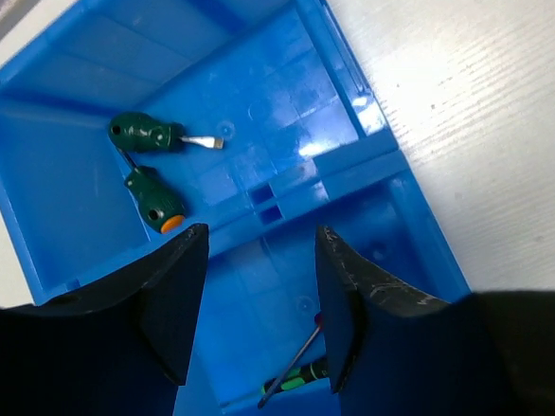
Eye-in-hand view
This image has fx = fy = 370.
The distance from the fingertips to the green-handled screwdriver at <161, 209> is 0.161m.
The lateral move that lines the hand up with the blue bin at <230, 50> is 0.030m to the left.
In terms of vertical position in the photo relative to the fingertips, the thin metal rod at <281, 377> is further down.
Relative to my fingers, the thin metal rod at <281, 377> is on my right.
